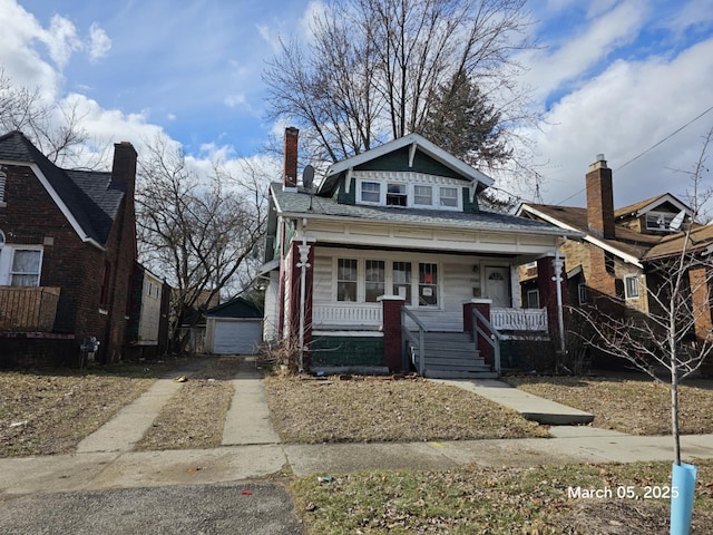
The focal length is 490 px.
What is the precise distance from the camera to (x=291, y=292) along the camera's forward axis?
13609 millimetres

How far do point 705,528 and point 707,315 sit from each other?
1412 centimetres

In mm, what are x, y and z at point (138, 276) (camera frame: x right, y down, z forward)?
(-9179, 399, 20547)

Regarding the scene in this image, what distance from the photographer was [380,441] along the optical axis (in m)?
6.60

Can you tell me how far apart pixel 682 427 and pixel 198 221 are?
27078mm

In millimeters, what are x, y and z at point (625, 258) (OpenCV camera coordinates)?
(10209, -359, 18500)

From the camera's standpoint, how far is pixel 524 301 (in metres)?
25.0

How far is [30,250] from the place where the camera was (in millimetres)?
14008

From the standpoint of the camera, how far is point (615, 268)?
19.5 metres

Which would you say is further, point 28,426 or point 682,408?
point 682,408

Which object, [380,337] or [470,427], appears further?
[380,337]

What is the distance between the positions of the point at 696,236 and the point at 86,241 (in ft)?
66.0

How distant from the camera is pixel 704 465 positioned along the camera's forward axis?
225 inches

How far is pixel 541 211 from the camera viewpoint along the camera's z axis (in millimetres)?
23391

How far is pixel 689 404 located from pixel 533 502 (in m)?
7.55

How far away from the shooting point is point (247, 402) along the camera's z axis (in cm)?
938

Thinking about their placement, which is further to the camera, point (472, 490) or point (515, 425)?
point (515, 425)

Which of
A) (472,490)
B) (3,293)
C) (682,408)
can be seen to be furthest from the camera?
(3,293)

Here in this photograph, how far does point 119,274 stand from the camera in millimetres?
17719

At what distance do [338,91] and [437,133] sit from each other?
601 cm

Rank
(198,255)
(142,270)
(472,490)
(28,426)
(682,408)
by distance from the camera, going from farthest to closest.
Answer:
(198,255)
(142,270)
(682,408)
(28,426)
(472,490)

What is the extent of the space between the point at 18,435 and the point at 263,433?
10.7 feet

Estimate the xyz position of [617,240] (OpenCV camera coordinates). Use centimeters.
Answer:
(1092, -114, 2038)
